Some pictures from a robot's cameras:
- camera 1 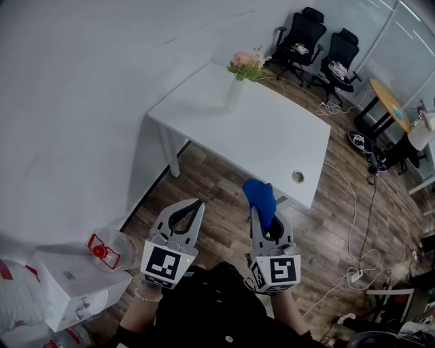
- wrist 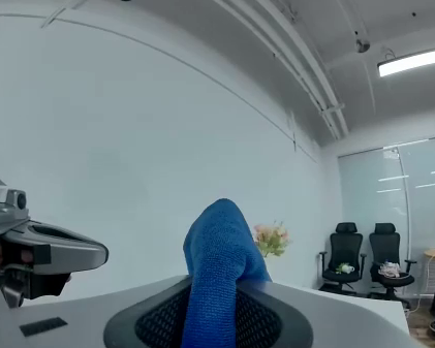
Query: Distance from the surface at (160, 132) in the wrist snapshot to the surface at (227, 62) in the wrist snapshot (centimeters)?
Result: 110.7 cm.
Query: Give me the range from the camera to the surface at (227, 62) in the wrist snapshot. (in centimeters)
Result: 138.1 cm.
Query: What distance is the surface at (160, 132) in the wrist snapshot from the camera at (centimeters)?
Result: 80.3 cm.
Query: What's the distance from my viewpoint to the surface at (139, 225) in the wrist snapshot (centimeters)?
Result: 63.3 cm.
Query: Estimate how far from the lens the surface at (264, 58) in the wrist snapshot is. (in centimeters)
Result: 200.7 cm.
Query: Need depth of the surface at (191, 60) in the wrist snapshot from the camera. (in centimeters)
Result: 106.1 cm.
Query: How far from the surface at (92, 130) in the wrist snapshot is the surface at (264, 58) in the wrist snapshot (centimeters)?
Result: 239.7 cm.
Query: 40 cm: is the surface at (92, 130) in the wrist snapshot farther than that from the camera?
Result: Yep.
